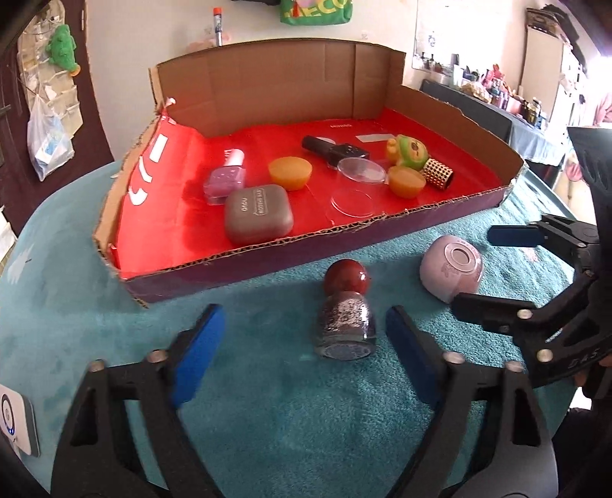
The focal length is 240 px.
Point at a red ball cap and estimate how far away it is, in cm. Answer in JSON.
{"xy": [347, 276], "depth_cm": 12.5}
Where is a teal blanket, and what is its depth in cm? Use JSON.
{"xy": [267, 421], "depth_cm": 9.0}
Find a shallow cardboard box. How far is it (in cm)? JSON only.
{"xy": [306, 238], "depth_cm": 11.6}
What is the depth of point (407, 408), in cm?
9.2
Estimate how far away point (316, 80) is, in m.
0.285
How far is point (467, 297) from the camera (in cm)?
10.4
